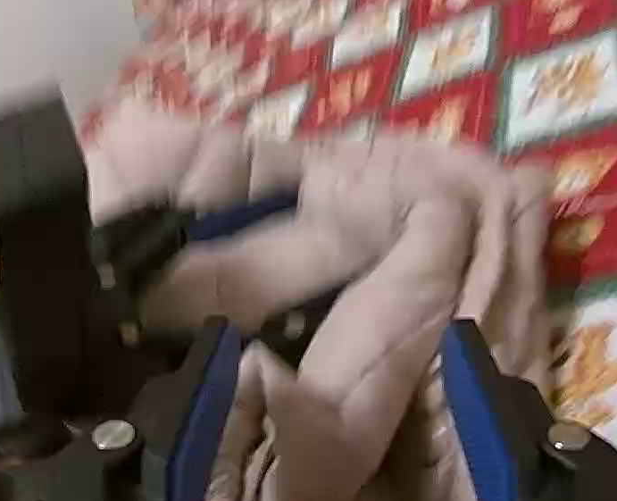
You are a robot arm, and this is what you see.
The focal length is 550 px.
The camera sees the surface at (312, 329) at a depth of 8.2 inches.
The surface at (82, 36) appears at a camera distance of 81.2 inches.
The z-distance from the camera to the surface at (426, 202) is 8.1 inches.
